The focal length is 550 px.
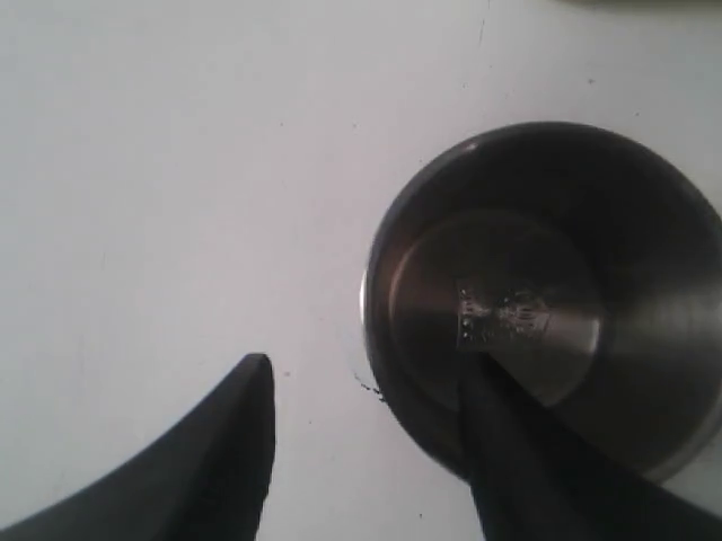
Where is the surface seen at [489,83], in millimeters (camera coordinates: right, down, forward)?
(49, -61, 210)

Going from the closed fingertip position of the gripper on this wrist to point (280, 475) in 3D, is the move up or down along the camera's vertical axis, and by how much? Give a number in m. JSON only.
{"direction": "down", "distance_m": 0.046}

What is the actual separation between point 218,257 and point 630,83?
0.542ft

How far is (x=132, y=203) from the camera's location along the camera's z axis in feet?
0.695

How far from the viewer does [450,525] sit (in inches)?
7.24

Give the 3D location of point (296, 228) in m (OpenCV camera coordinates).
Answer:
(-0.023, -0.006, 0.206)

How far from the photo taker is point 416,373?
0.188 meters

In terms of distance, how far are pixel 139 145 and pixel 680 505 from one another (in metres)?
0.206

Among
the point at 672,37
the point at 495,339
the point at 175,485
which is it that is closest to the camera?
the point at 175,485

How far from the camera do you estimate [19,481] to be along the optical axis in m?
0.195

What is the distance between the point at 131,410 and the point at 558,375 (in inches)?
5.81

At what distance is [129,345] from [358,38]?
0.144 metres

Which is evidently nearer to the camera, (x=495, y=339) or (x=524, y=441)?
(x=524, y=441)

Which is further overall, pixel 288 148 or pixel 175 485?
pixel 288 148

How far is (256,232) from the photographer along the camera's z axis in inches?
8.13

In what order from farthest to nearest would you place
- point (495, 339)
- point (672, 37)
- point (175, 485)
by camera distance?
point (672, 37), point (495, 339), point (175, 485)

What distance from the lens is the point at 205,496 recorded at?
8.7cm

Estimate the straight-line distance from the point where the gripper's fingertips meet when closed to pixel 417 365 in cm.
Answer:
7.2

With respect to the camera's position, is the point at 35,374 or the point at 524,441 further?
the point at 35,374

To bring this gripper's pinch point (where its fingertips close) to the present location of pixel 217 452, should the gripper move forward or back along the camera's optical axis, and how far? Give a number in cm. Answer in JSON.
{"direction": "back", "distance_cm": 3.0}

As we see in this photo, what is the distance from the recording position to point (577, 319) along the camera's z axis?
7.34 inches

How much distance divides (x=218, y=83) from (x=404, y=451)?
0.503 feet

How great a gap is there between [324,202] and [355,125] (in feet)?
0.105

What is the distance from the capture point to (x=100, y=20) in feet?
0.742

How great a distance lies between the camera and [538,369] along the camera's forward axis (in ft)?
0.610

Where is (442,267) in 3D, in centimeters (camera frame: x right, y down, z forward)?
(2.9, 0.8, 19.3)

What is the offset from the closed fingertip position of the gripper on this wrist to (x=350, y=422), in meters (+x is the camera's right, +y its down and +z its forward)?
(-0.005, 0.029, 0.072)
